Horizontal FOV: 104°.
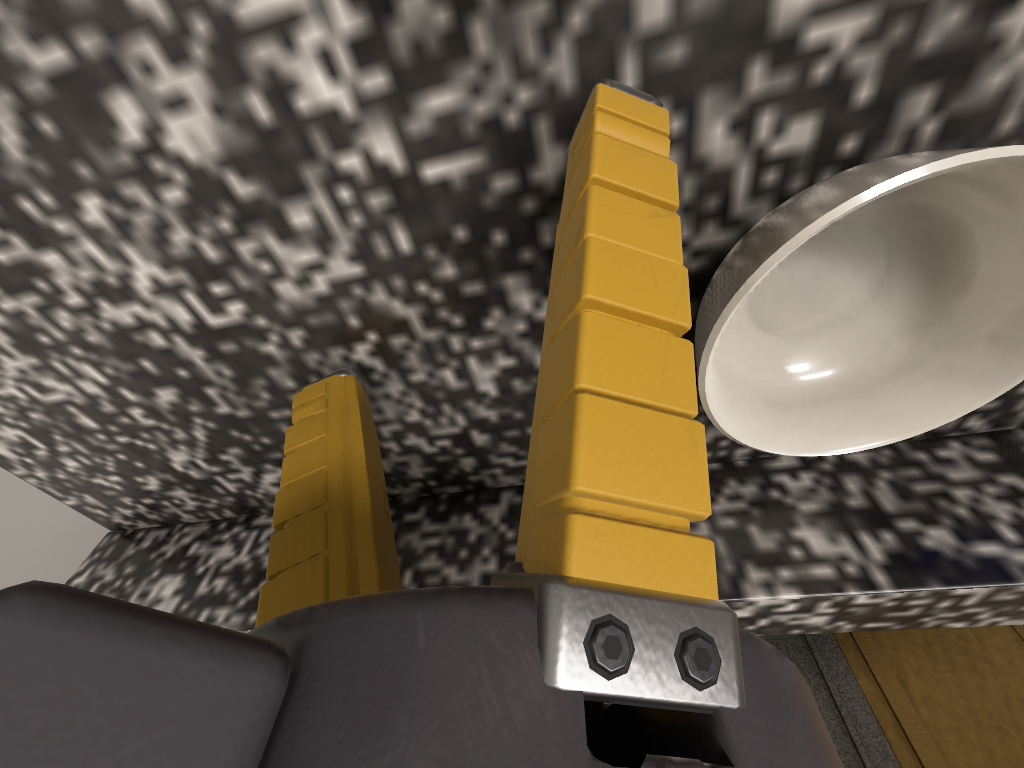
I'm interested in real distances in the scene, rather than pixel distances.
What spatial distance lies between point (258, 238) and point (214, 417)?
0.311 feet

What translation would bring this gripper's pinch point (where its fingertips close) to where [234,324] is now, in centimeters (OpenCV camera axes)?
(-10.0, -1.0, 0.0)

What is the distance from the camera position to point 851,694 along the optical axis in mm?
1104

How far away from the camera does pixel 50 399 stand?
0.168 meters

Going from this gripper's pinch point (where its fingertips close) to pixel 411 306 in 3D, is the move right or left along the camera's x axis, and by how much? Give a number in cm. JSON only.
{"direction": "left", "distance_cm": 3.6}

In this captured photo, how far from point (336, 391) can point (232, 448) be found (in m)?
0.093

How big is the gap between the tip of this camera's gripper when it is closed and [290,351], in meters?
0.085

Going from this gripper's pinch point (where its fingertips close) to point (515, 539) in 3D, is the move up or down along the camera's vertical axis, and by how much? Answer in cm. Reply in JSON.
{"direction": "down", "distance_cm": 8.0}

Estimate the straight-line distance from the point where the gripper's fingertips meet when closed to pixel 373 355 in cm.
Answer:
5.4

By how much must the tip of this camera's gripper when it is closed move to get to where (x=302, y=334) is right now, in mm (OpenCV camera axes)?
(-77, -7, 2)

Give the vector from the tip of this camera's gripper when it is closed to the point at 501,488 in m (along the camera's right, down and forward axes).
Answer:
(-0.008, 0.063, 0.059)

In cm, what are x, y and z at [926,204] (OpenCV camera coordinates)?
(10.2, -4.4, 9.8)

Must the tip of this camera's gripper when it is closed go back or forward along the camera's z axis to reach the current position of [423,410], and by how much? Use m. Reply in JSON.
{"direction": "forward", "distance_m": 0.026}

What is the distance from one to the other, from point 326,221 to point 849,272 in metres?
0.152

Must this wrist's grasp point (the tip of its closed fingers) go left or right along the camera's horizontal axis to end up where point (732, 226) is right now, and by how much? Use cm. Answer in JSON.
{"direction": "right", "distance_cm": 6.1}

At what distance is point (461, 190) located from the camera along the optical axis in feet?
0.360

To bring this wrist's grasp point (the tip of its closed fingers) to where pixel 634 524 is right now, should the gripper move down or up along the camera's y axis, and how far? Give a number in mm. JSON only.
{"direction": "down", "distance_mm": 26}

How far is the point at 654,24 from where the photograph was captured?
0.087 meters

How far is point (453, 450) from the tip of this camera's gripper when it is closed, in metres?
0.067

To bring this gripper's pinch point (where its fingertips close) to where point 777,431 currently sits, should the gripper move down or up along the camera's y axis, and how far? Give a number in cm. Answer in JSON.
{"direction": "down", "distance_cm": 2.6}
